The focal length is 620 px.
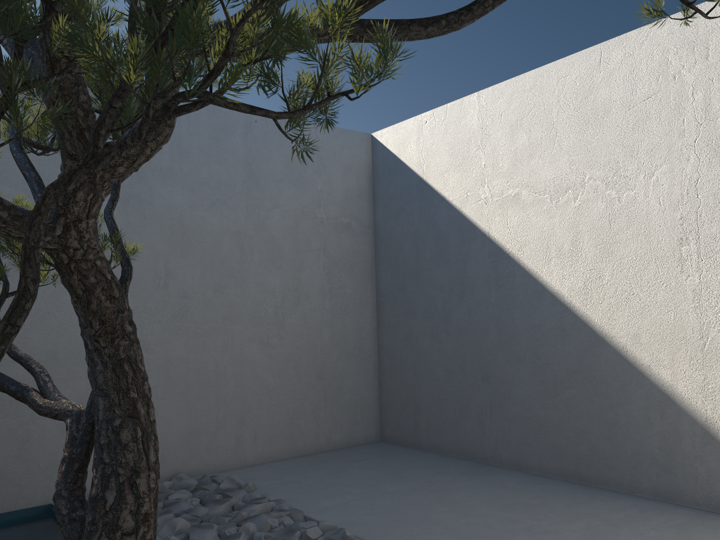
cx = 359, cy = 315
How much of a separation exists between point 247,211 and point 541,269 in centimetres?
224

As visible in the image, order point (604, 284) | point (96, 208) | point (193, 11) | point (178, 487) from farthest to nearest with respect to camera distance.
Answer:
point (178, 487)
point (604, 284)
point (96, 208)
point (193, 11)

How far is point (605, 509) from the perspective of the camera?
137 inches

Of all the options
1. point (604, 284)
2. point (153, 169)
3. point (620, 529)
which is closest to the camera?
point (620, 529)

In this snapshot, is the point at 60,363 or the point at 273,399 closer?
the point at 60,363

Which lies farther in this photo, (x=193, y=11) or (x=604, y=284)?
(x=604, y=284)

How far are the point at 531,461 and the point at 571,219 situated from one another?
1667 millimetres

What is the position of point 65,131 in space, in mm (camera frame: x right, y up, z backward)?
(-568, 354, -1200)

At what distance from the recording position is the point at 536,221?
13.9 feet

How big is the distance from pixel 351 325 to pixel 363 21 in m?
4.47

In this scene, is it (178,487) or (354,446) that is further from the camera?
(354,446)

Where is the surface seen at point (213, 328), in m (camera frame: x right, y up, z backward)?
(-1.09, -0.10, -4.61)

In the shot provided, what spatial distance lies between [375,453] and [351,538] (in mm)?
2036

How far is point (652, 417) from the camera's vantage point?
363 centimetres

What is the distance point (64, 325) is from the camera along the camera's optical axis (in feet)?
13.1

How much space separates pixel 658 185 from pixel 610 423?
1.44 meters

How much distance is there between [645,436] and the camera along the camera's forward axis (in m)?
3.66

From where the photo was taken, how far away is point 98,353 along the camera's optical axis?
4.51ft

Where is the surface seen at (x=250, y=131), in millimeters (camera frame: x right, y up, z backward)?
(-851, 1426, -4840)

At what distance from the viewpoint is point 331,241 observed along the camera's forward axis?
5.29m

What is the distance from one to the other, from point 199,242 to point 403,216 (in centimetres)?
173

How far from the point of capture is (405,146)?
5.24 metres

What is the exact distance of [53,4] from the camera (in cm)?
80
